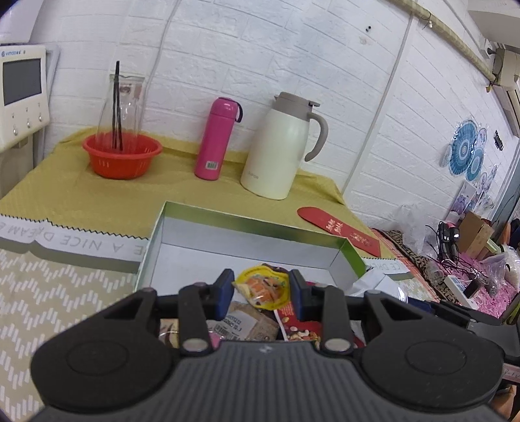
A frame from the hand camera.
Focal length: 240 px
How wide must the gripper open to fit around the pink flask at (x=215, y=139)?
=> 6.2 centimetres
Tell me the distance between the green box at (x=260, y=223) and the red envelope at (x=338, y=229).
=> 30.3 centimetres
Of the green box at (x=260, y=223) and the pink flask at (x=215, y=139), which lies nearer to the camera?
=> the green box
